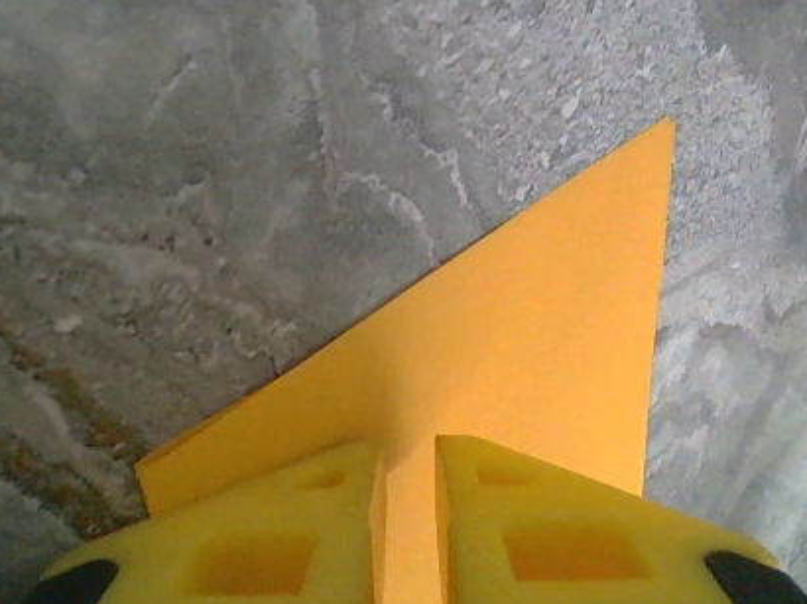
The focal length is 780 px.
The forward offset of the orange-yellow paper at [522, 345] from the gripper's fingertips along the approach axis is 2 centimeters.
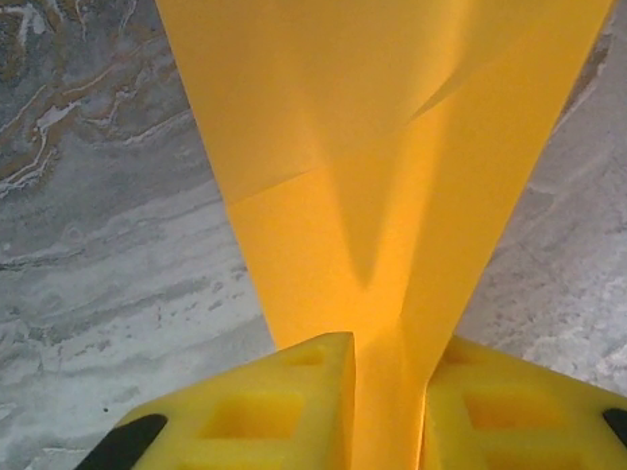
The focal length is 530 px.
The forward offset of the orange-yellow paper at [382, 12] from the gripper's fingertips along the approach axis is 4 centimeters.
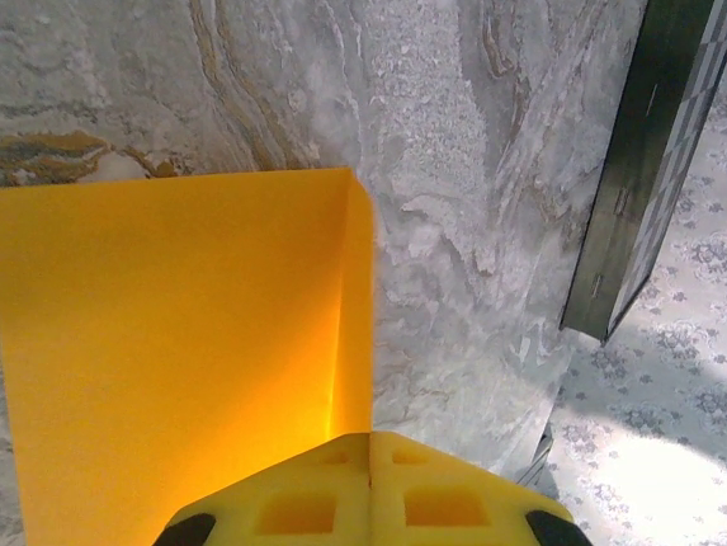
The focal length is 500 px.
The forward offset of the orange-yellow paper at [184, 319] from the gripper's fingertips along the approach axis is 3 centimeters.
